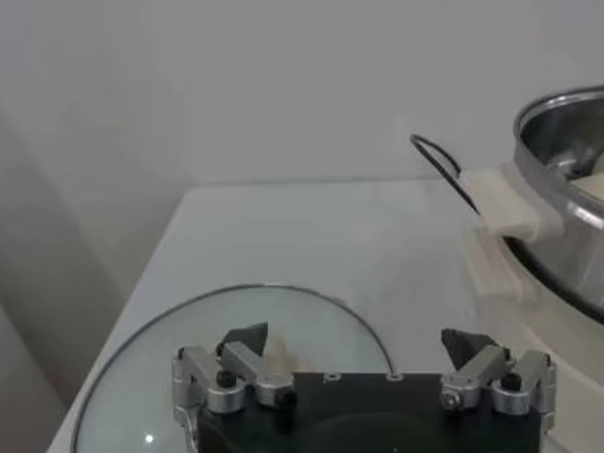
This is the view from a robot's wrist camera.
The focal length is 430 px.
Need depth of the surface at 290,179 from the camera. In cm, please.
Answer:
71.5
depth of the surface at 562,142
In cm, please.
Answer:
37.8
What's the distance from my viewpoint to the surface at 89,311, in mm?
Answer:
883
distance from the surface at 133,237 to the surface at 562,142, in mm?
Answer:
674
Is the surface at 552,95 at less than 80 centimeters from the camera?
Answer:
yep
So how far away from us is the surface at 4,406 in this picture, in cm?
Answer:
66.9
